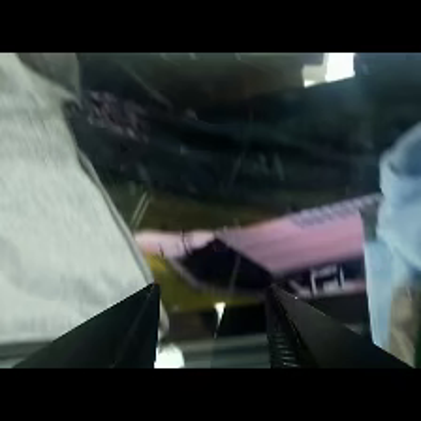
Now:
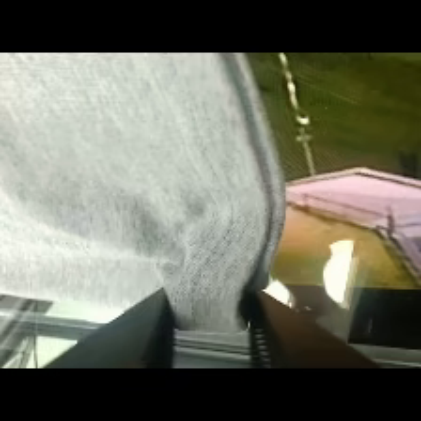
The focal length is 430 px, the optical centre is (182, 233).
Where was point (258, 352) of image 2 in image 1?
on the gripper
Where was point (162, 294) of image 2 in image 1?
on the gripper
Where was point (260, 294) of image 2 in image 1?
on the gripper
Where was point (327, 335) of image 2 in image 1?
on the gripper
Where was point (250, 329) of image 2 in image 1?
on the gripper
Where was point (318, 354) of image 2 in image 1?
on the gripper
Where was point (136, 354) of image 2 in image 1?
on the gripper
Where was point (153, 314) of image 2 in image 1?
on the gripper
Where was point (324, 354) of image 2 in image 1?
on the gripper
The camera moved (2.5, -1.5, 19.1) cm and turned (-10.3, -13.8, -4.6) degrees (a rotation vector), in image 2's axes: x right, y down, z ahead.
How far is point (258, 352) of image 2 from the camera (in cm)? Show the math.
Same point in image 1: it moves with the camera, so can't triangulate
Depth by eye: about 14.3 cm
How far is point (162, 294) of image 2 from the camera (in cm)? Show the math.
Same point in image 1: it moves with the camera, so can't triangulate
Depth by eye: about 15.0 cm
